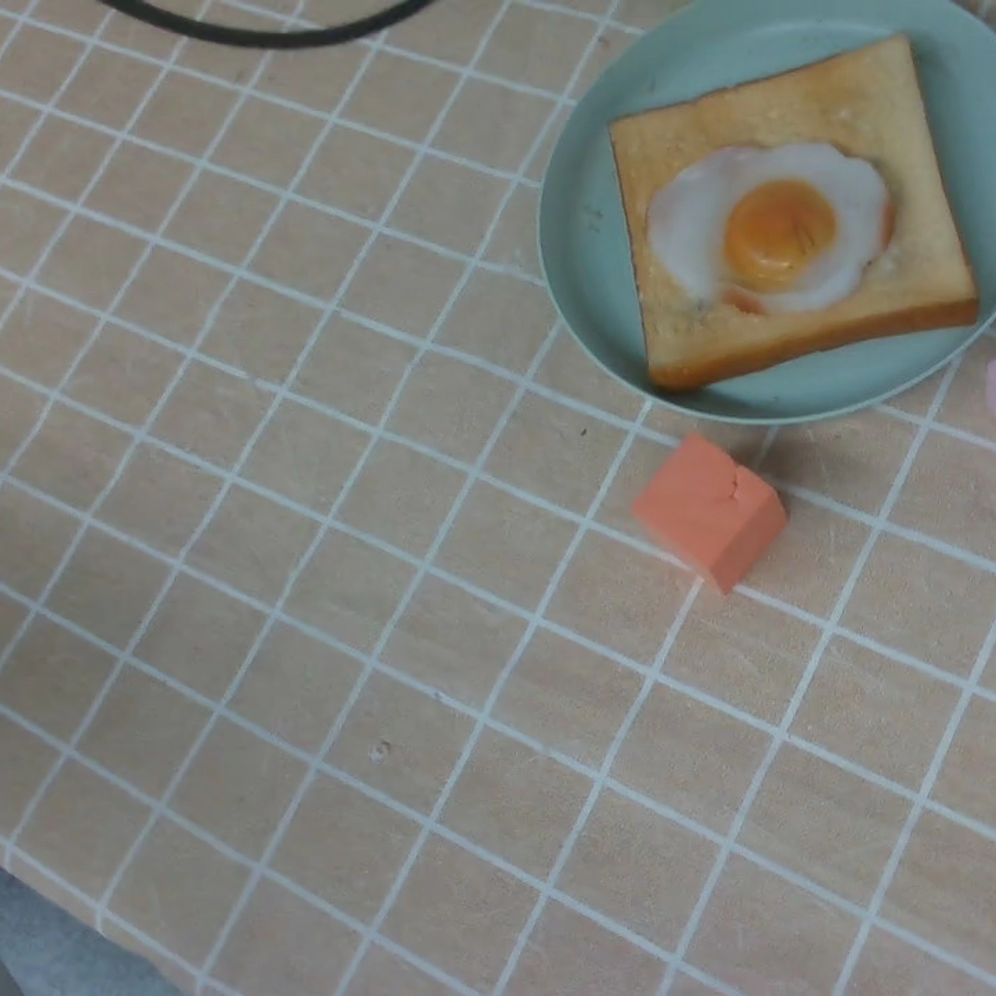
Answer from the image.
width of the egg? Roughly is fine.
approx. 0.09 m
What is the distance between the camera and the egg? Roughly is fine.
approx. 0.44 m
Say how far the egg at pixel (775, 230) is from the toast at pixel (920, 277). Roughly is fine.
approx. 0.05 m
